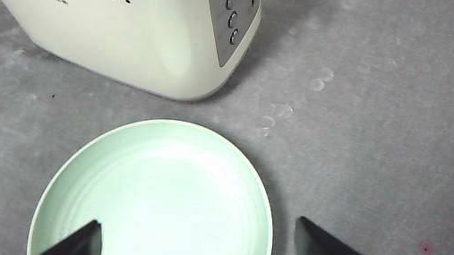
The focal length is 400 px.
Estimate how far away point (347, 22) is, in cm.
42.9
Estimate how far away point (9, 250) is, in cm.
36.2
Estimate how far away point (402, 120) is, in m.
0.37
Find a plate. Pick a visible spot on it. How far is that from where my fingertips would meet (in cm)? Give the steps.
Where the fingertips would meet: at (201, 231), depth ≈ 12.3 cm
Plate: at (164, 225), depth ≈ 34.9 cm
Forward = object depth - fingertip depth = 34.9 - 12.3 = 22.6 cm
Right of the fingertips ≈ -3.0 cm
Down from the fingertips ≈ 4.9 cm
Total distance = √(forward² + right² + down²) = √(22.6² + (-3.0)² + 4.9²) = 23.3 cm
